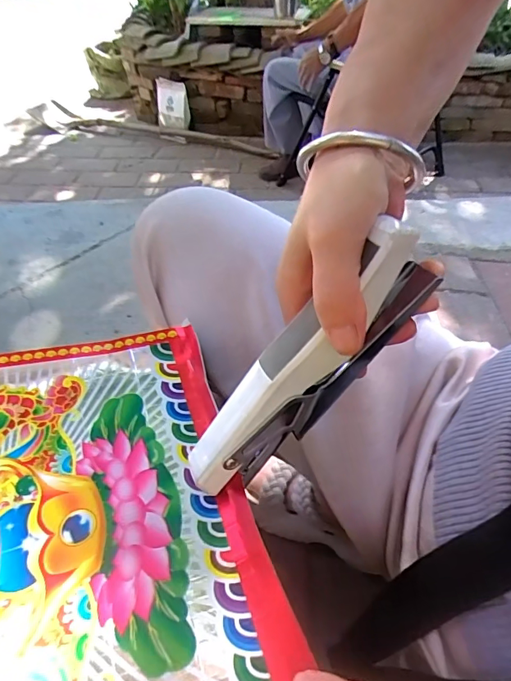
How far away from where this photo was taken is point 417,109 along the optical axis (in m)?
0.241

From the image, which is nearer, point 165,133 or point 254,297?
point 254,297

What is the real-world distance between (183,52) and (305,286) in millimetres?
2226

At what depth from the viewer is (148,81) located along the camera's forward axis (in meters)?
2.151

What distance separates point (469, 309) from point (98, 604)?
1.001 meters

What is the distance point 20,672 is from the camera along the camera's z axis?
20.0 centimetres

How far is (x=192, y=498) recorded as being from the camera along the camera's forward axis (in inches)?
10.13

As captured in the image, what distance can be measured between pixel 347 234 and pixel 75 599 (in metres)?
0.219

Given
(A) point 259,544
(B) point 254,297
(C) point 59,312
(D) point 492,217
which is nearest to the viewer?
(A) point 259,544

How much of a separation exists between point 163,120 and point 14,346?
1887mm

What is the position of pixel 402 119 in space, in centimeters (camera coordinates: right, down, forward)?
(7.8, -11.8, 23.8)

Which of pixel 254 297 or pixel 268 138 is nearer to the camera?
pixel 254 297

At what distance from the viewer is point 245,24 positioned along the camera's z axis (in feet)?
6.473

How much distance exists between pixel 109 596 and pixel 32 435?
0.371 feet

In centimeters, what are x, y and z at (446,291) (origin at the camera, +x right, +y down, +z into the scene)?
(44.4, -11.4, 104.1)

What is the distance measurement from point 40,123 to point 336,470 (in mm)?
2627

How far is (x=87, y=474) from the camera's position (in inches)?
10.46

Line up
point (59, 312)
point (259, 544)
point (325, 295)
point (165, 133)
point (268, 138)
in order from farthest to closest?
1. point (165, 133)
2. point (268, 138)
3. point (59, 312)
4. point (259, 544)
5. point (325, 295)

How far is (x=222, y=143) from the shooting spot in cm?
219.6

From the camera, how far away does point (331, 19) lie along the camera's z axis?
1.730 metres

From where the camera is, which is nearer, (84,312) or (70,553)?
(70,553)

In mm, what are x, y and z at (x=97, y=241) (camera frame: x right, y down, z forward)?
(-304, -191, 866)

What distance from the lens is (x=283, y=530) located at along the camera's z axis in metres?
0.605
